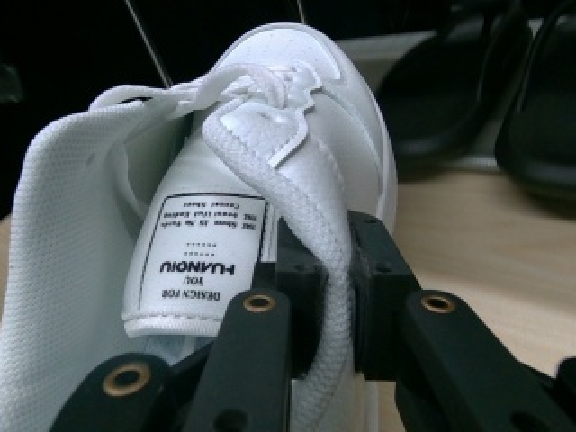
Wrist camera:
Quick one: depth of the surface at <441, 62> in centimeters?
34.0
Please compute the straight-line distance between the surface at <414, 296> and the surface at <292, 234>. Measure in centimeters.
3.2
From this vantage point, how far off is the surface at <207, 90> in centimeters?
15.0
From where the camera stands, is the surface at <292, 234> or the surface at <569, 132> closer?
surface at <292, 234>
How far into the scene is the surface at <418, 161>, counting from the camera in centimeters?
26.2
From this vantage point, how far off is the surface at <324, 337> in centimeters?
8.2
